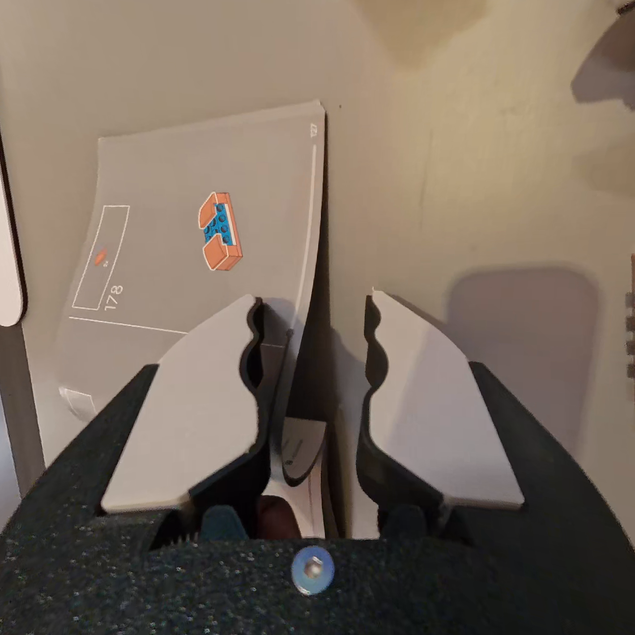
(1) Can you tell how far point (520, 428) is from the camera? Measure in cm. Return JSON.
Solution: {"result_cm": 7.4}
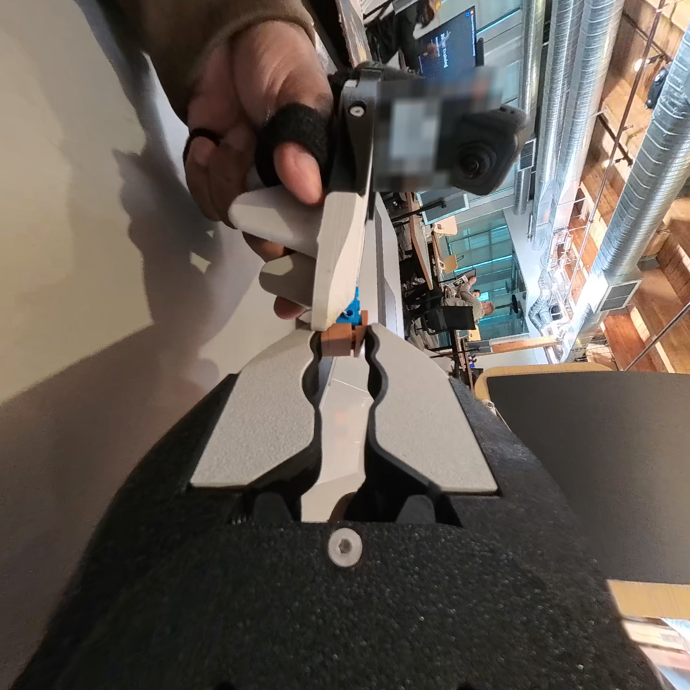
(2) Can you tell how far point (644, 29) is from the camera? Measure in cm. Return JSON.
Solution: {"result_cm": 336.2}
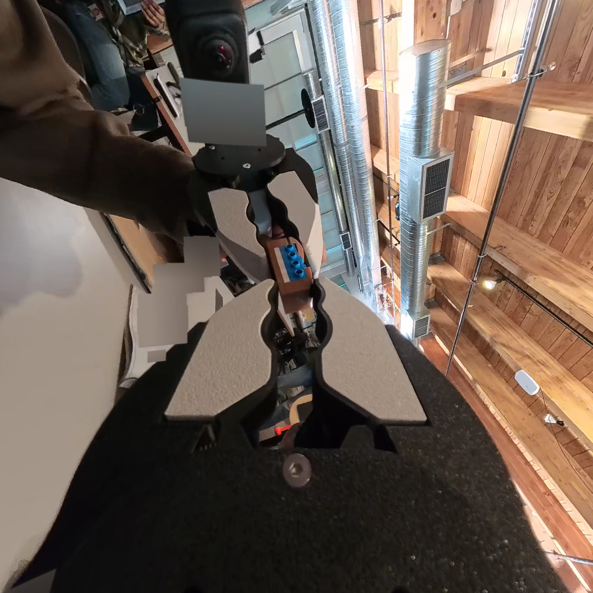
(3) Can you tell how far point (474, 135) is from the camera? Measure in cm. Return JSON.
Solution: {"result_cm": 275.3}
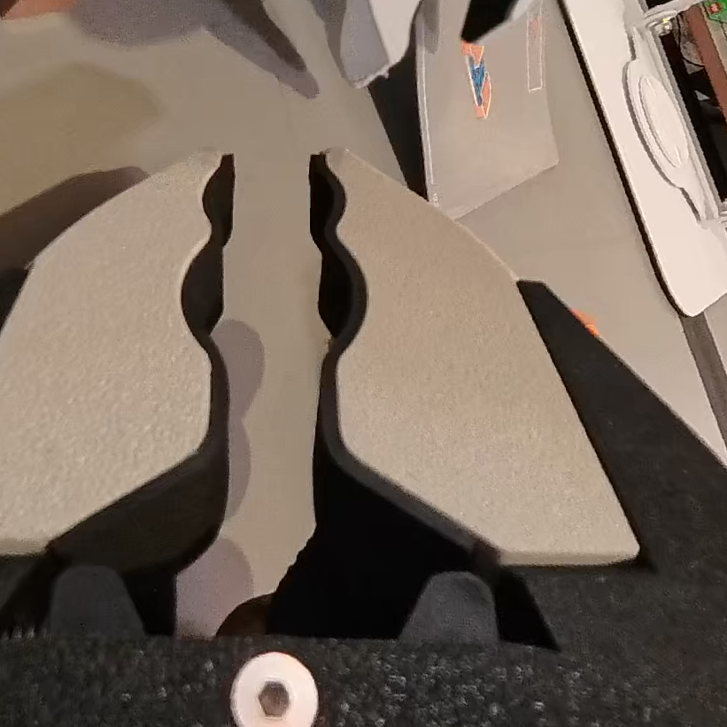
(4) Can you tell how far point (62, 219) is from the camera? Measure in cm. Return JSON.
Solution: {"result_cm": 13.3}
